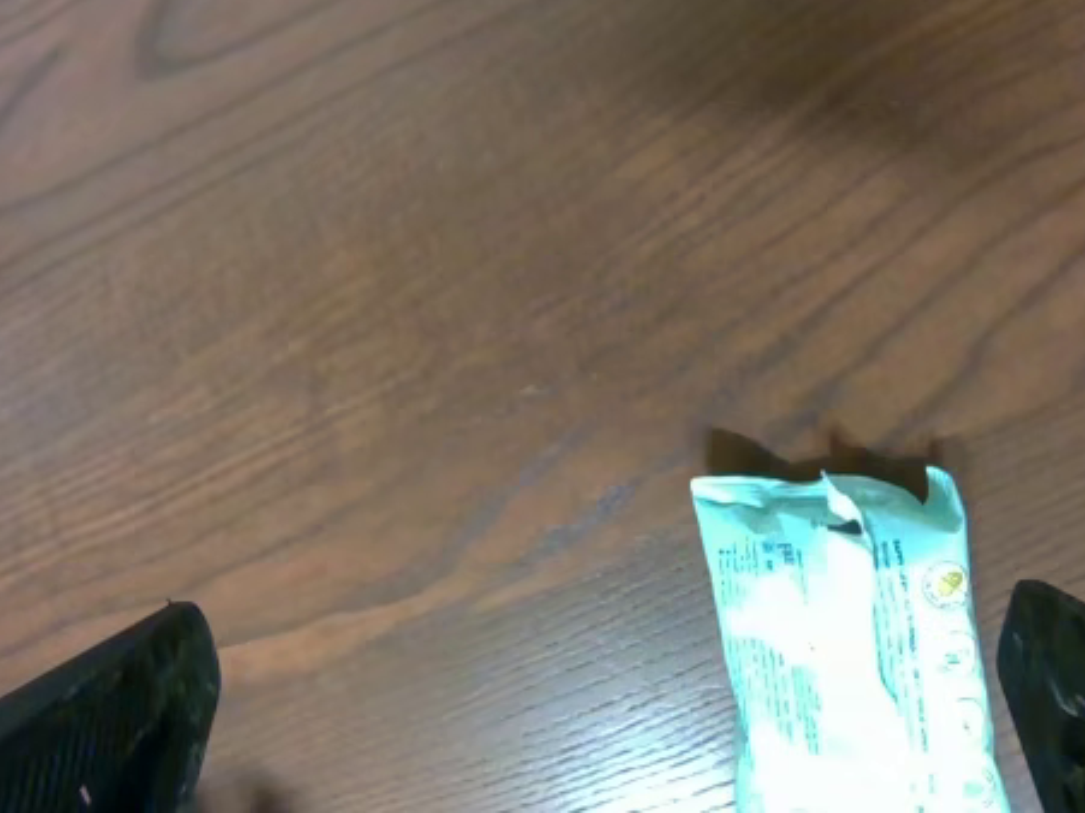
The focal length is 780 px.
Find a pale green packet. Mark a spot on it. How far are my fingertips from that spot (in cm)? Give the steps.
Where the fingertips would meet: pixel (587, 663), depth ≈ 9.5 cm
Pale green packet: pixel (840, 564), depth ≈ 21.8 cm
Forward = object depth - fingertip depth = 21.8 - 9.5 = 12.3 cm
Right of the fingertips ≈ 7.0 cm
Down from the fingertips ≈ 1.7 cm
Total distance = sqrt(forward^2 + right^2 + down^2) = sqrt(12.3^2 + 7.0^2 + 1.7^2) = 14.3 cm
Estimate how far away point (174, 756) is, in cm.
8.7
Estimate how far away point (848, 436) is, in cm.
24.3
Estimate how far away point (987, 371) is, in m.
0.23
